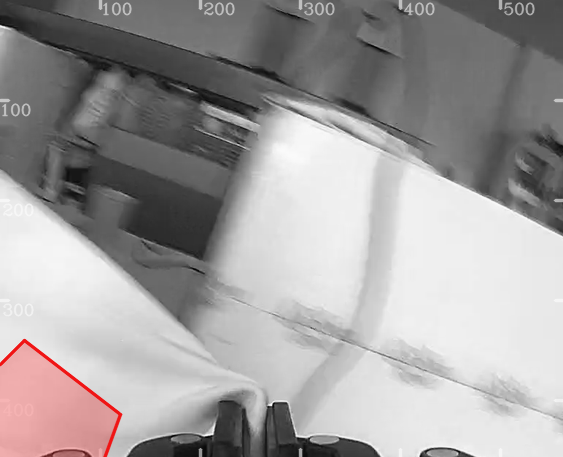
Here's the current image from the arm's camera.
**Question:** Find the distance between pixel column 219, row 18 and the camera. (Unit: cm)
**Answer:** 397 centimeters

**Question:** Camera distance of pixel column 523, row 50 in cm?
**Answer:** 393 centimeters

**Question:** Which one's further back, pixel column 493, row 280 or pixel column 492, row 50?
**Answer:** pixel column 492, row 50

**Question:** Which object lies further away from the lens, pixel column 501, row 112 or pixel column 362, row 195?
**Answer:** pixel column 501, row 112

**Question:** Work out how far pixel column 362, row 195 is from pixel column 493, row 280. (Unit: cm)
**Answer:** 12 centimeters

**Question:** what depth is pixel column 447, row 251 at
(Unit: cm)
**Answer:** 40 centimeters

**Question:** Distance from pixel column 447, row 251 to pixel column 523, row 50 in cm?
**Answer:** 423 centimeters

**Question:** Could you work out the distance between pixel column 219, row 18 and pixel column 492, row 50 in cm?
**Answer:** 214 centimeters

